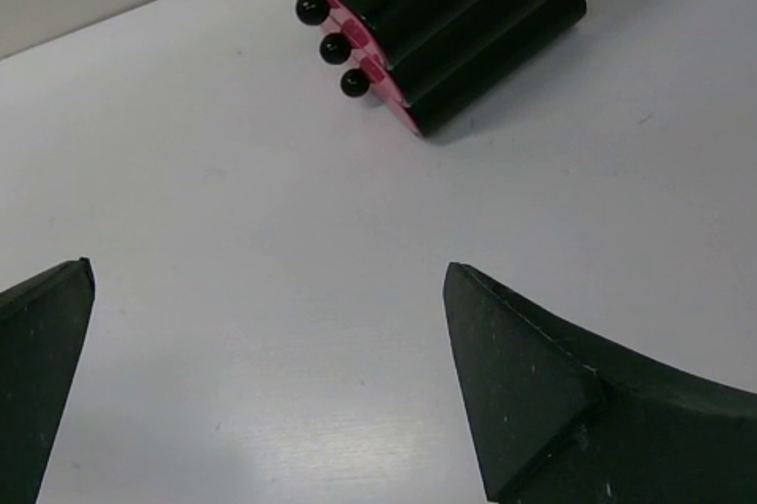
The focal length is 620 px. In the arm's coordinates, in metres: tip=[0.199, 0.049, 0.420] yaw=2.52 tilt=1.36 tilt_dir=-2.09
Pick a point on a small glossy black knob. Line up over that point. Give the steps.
Small glossy black knob: at (312, 5)
Spot straight below the gripper: (505, 440)
Error right in the image ~ -0.088 m
Error up in the image ~ 0.338 m
Image right, in the arm's axes = (cos(yaw), sin(yaw)) = (cos(2.52), sin(2.52)) = (-0.813, 0.582)
Image up, in the arm's axes = (-sin(yaw), cos(yaw)) = (-0.582, -0.813)
Move = error right * image right + error up * image up = -0.088 * (-0.813, 0.582) + 0.338 * (-0.582, -0.813) = (-0.125, -0.326) m
Target = tip + move = (0.199, 0.049) + (-0.125, -0.326) = (0.074, -0.277) m
Distance to move = sqrt((-0.125)**2 + (-0.326)**2) = 0.349 m
Already lined up (within 0.02 m)? 0.349 >= 0.02, so no
